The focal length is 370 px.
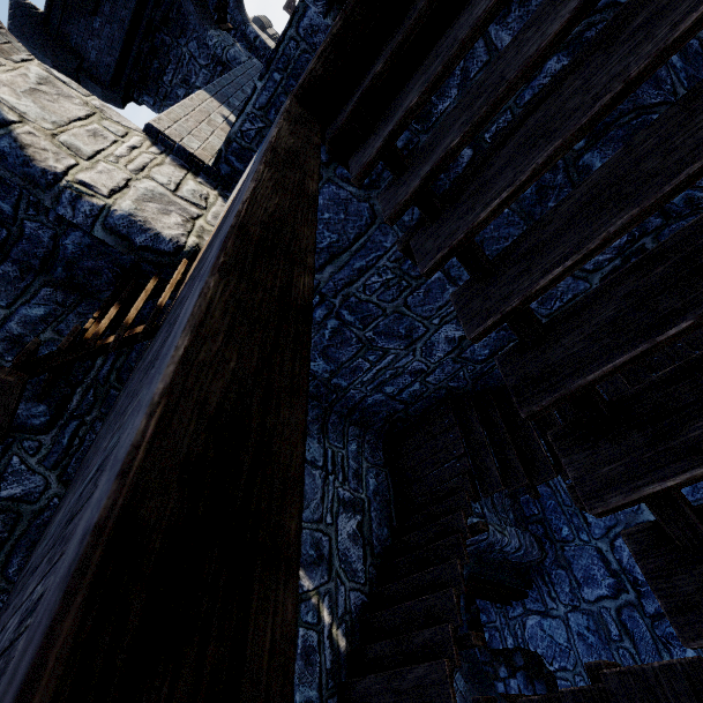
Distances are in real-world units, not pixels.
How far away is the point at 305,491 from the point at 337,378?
1.95 m

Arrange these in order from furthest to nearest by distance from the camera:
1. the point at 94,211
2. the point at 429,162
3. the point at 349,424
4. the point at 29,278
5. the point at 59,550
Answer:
the point at 349,424 > the point at 29,278 > the point at 94,211 > the point at 429,162 > the point at 59,550

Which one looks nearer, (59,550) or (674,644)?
(59,550)

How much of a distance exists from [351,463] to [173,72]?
14.8 m

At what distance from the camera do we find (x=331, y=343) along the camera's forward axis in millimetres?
5968

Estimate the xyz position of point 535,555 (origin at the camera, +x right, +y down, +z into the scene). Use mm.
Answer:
(4165, 4637, 8493)

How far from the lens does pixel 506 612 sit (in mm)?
8862

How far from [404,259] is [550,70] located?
2.39m

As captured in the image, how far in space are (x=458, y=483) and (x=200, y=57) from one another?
1559 centimetres

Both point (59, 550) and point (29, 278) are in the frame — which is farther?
point (29, 278)

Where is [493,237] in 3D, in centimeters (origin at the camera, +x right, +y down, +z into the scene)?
(186, -150, 485)

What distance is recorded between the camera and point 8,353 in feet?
13.2

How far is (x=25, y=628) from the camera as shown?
1.00 meters

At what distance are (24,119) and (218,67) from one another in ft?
37.7

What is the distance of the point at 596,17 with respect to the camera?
3261 millimetres

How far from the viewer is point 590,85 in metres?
1.40

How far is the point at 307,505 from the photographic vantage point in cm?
544

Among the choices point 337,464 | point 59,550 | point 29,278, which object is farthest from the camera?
point 337,464

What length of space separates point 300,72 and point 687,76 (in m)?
4.40

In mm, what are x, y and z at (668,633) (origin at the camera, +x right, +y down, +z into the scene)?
(5642, 5007, 6701)

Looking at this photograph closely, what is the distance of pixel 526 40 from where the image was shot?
5.16ft

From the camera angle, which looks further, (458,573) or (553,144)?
(458,573)

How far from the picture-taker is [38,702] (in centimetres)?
28
